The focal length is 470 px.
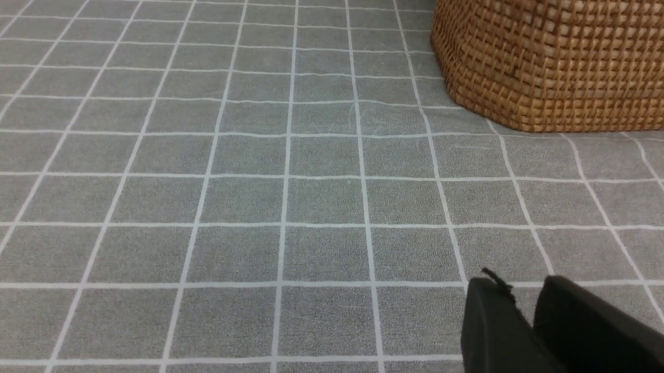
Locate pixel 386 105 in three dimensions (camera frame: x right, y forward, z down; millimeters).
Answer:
(40, 352, -61)

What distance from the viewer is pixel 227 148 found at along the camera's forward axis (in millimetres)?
308

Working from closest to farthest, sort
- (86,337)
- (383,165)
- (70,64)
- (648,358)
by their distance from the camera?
(648,358), (86,337), (383,165), (70,64)

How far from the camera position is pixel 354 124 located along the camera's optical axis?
33.4 centimetres

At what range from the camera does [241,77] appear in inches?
14.53

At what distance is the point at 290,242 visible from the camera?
0.836 feet

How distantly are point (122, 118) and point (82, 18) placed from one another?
160 millimetres

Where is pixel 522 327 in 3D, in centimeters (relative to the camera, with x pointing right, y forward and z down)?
(3.5, 8.8, 2.6)

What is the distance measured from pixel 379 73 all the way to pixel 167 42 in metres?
0.180

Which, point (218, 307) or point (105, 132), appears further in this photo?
point (105, 132)

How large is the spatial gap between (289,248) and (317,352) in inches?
2.38

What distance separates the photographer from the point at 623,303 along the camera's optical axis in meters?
0.238

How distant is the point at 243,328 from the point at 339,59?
0.253 meters

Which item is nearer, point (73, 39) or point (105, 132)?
point (105, 132)

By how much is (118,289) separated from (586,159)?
11.63 inches

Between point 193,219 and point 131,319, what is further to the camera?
point 193,219

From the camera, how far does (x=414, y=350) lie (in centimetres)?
21.5

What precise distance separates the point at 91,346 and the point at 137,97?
0.194 metres

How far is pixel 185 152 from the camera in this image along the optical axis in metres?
0.304

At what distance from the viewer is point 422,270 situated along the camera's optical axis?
246 mm

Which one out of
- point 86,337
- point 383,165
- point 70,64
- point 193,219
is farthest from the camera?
point 70,64

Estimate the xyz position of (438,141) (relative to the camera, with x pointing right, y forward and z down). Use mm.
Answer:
(73, 324, -31)

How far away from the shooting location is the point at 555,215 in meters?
0.280
